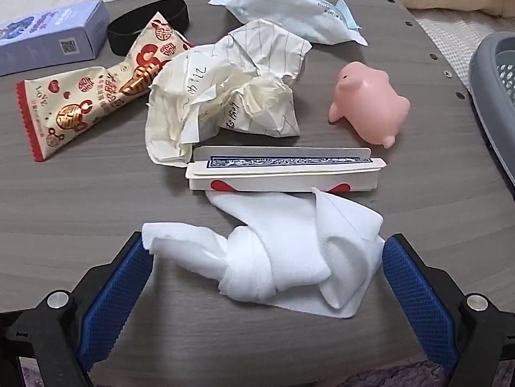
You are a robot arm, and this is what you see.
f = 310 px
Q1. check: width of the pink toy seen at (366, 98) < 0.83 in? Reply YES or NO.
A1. NO.

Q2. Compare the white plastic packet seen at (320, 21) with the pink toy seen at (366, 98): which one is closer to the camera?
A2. Pretty sure it's the pink toy.

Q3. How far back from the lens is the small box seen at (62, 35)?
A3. I'd say 7.2 in.

